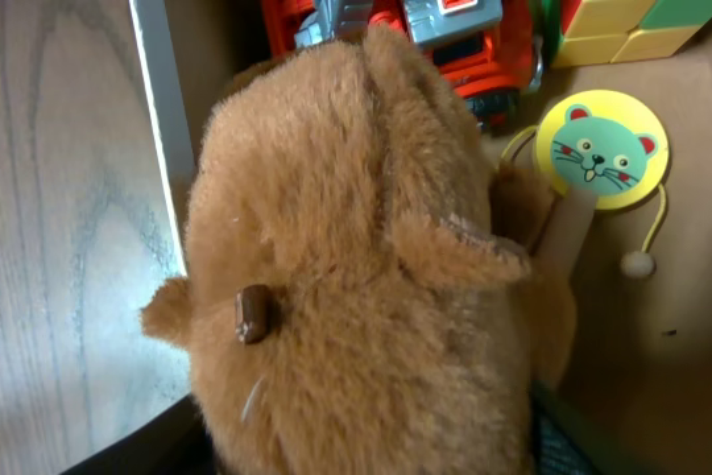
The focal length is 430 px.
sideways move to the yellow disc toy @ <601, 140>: Right by 89 millimetres
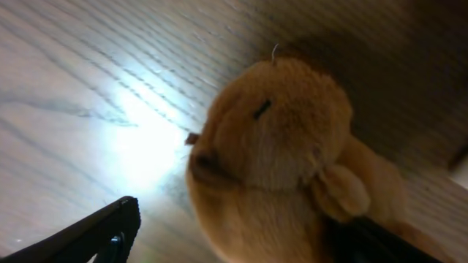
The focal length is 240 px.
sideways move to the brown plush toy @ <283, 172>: Right by 17 millimetres
